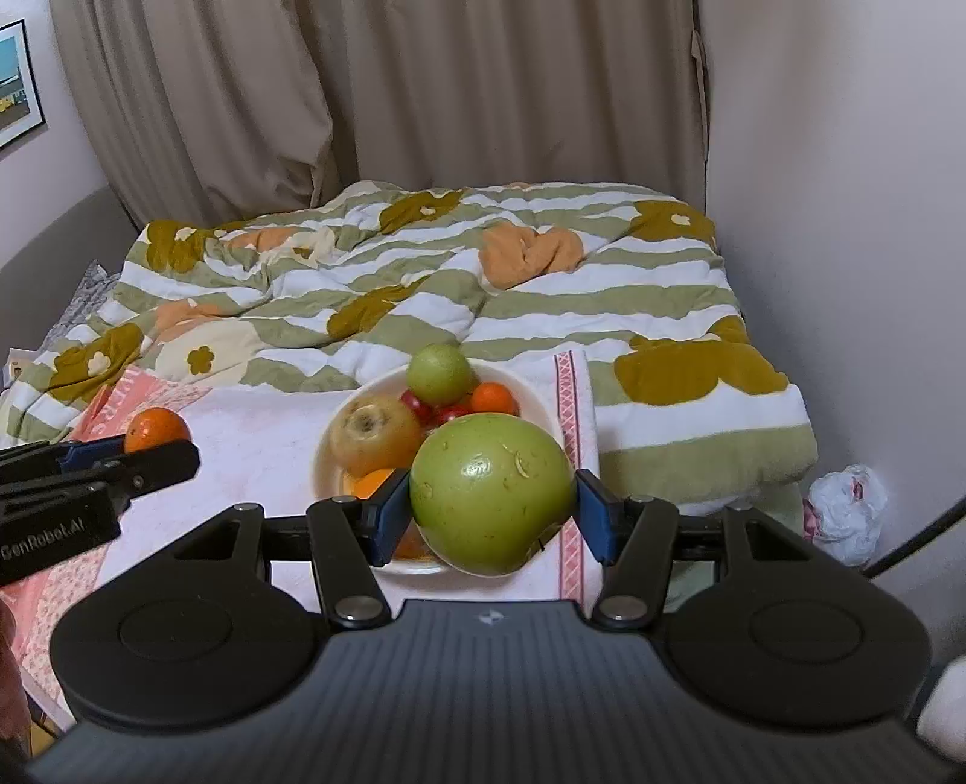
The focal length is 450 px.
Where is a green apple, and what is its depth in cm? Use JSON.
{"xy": [492, 492], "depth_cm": 11.1}
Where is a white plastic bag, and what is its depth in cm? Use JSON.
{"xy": [845, 513], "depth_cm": 48.9}
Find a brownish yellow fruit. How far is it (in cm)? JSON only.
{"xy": [375, 435], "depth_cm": 31.7}
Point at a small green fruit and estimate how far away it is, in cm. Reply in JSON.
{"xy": [438, 373], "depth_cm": 35.8}
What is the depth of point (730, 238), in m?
1.030
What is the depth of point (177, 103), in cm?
103.4
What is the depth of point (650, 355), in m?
0.567
